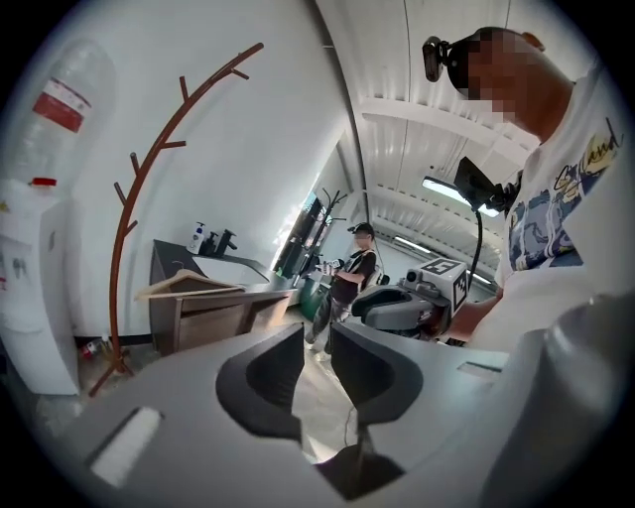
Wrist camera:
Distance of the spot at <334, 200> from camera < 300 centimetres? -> yes
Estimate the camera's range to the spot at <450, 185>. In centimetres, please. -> It's 143.9 centimetres away.
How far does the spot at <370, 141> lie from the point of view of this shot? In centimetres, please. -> Close to 182.4 centimetres.
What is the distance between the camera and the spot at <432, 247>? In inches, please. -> Roughly 142.5 inches.
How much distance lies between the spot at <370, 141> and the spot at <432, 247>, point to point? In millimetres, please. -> Somewhere around 3383 millimetres.
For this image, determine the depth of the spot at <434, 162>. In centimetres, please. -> I'd estimate 153.5 centimetres.
